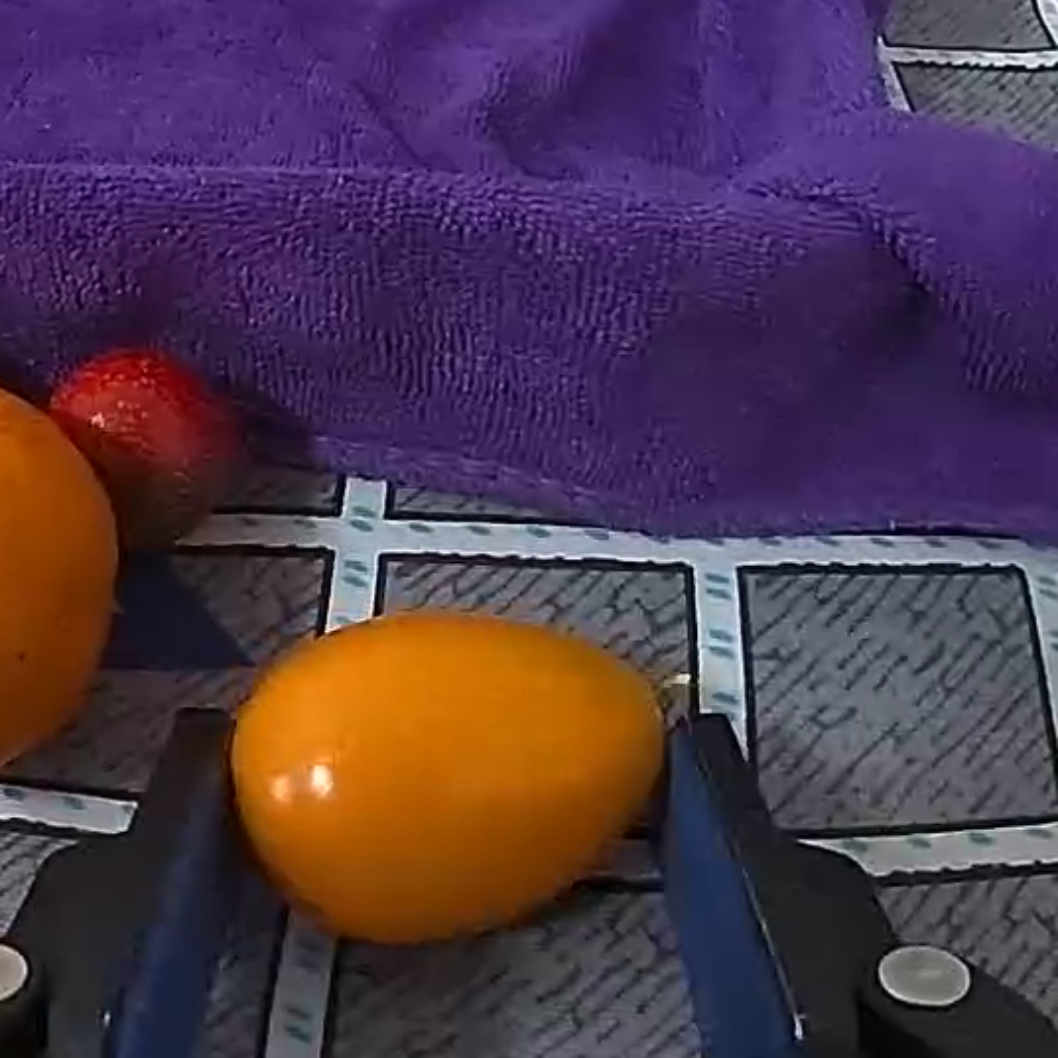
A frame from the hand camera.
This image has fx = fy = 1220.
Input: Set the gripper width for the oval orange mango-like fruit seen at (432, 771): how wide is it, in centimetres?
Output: Somewhere near 4.1 centimetres.
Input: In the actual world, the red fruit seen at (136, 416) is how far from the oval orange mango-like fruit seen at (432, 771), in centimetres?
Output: roughly 5.6 centimetres
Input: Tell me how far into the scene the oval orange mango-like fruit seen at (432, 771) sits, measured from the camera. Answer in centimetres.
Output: 10.4 centimetres, roughly.
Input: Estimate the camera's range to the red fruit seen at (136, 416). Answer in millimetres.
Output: 135 millimetres, roughly.
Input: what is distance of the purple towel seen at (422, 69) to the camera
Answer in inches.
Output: That's 7.9 inches.
